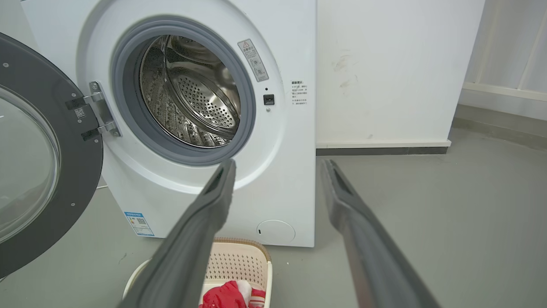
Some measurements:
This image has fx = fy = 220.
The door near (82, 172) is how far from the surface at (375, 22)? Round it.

~106 centimeters.

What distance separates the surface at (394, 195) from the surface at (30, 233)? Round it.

~107 centimeters.

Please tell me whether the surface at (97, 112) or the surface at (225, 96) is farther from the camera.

The surface at (225, 96).

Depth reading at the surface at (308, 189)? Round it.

~55 centimeters.

